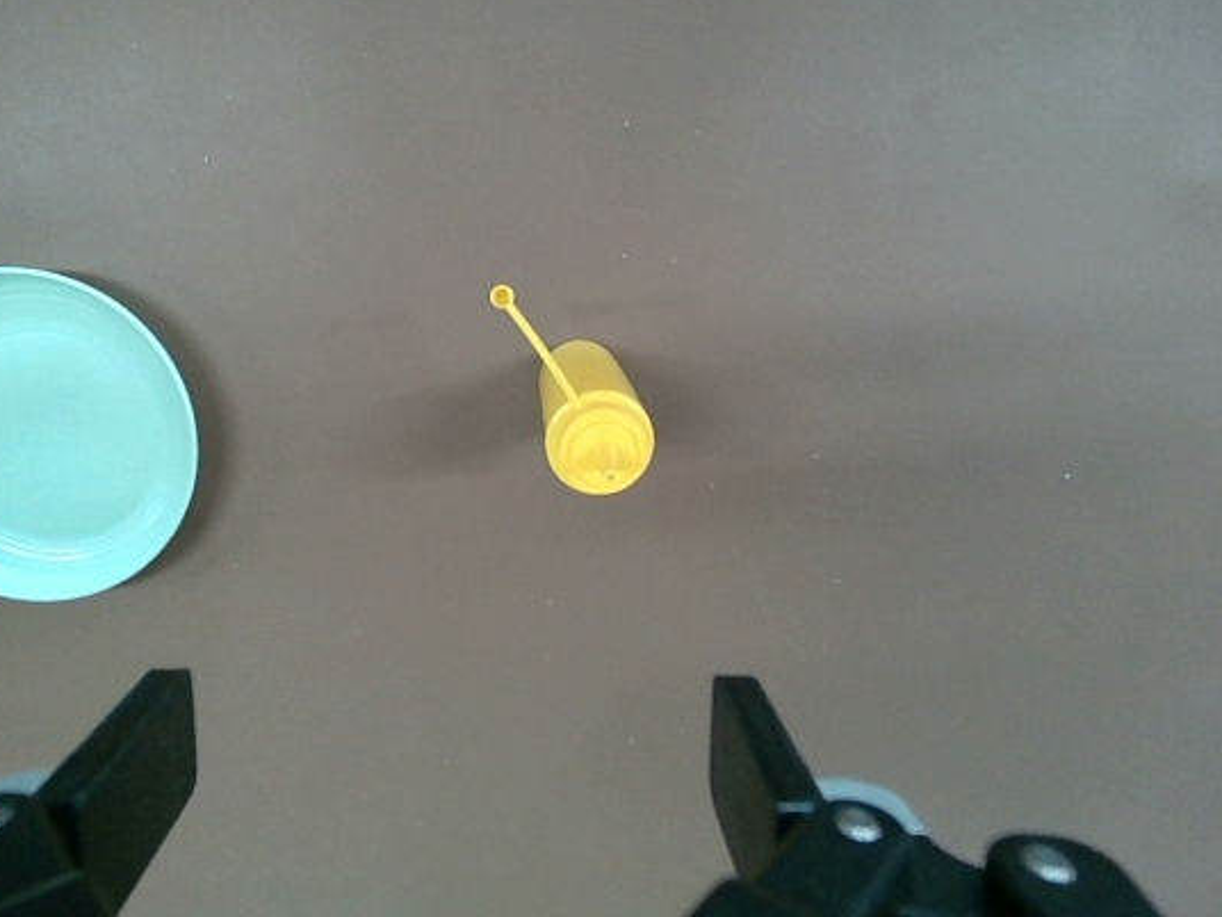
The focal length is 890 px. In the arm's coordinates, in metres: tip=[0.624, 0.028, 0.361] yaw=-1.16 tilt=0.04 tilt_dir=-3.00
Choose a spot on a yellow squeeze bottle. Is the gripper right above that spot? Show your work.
Yellow squeeze bottle: at (596, 420)
Where the gripper would land: (501, 377)
Gap right in the image: about 0.043 m
Gap up in the image: about 0.004 m
Image right, in the arm's axes = (cos(yaw), sin(yaw)) = (cos(-1.16), sin(-1.16)) = (0.399, -0.917)
Image up, in the arm's axes = (-sin(yaw), cos(yaw)) = (0.917, 0.399)
Move = gap right * image right + gap up * image up = 0.043 * (0.399, -0.917) + 0.004 * (0.917, 0.399) = (0.021, -0.038) m
Target = tip + move = (0.624, 0.028) + (0.021, -0.038) = (0.645, -0.010) m
Length of the move = sqrt(0.021^2 + (-0.038)^2) = 0.043 m
Lined up (within 0.02 m)? 0.043 >= 0.02, so no
